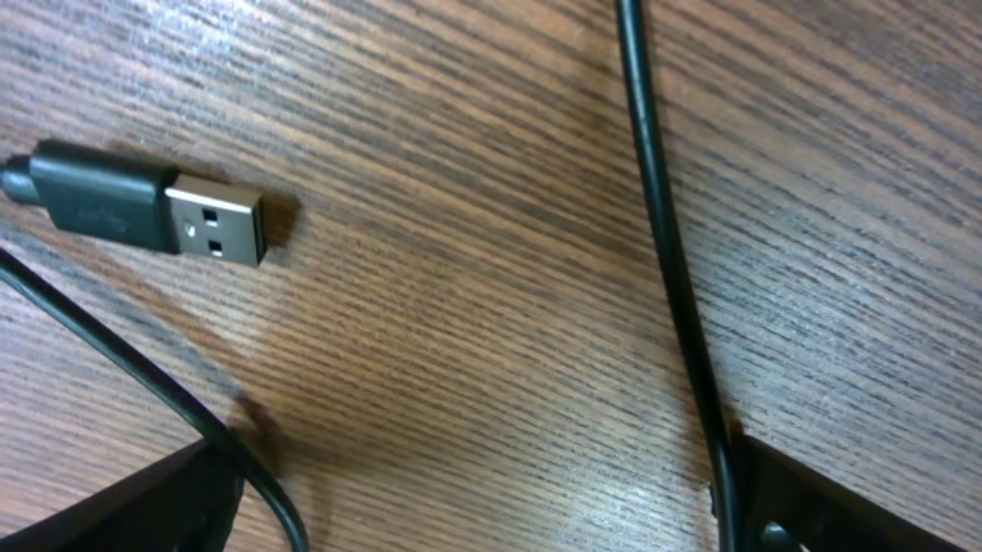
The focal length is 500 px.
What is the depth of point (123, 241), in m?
0.076
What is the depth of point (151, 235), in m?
0.075
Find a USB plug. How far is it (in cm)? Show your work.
Pixel: (120, 198)
Edges: (126, 242), (144, 160)
Apparent size = √((144 - 126)² + (242 - 160)²) = 84 px
Actual size ≈ 1.3 cm
Distance = focal length × actual size / apparent size = 500 × 1.3 / 84 = 7.7 cm
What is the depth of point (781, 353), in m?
0.088
